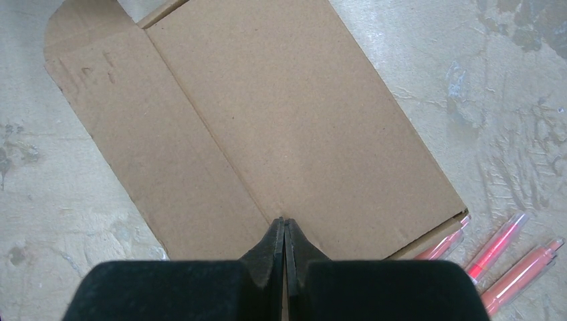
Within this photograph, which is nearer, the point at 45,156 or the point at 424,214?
the point at 424,214

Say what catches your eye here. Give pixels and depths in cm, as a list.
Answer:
- paper box (294,120): 15.2 cm

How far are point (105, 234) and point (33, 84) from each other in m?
0.121

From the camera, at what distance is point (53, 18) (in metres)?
0.151

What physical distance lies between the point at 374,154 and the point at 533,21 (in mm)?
158

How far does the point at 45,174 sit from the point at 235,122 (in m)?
0.161

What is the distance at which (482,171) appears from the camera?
0.637 ft

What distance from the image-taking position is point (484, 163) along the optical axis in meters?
0.194

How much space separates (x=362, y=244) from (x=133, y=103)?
13.9 cm

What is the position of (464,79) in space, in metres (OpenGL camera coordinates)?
(0.119, 0.057, -0.195)

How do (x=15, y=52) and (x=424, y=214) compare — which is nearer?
(x=424, y=214)

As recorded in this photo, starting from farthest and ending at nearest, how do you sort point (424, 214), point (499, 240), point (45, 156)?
point (45, 156)
point (499, 240)
point (424, 214)

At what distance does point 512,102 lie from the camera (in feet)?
0.635

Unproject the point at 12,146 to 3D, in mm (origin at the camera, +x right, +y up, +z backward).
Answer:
(-202, 13, -210)

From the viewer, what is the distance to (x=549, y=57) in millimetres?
193

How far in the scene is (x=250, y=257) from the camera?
9.0 cm

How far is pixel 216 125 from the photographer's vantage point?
0.153 m

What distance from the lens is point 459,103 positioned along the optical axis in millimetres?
195
